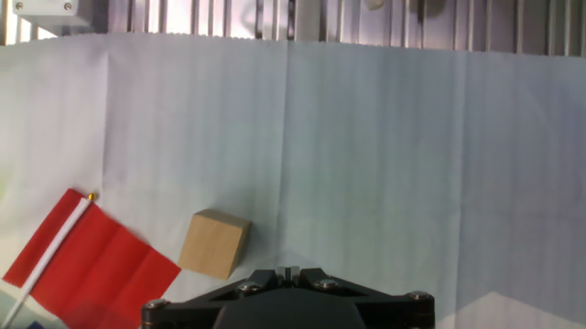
Side to side, the width of the cube at (218, 229) is about 0.061 meters.
Seen from the camera, the cube at (218, 229) lies at a depth of 0.452 meters.
Going straight from the red flag at (106, 273) to the cube at (218, 229) covers 0.169 meters.
The red flag lies at roughly 0.509 meters from the camera.
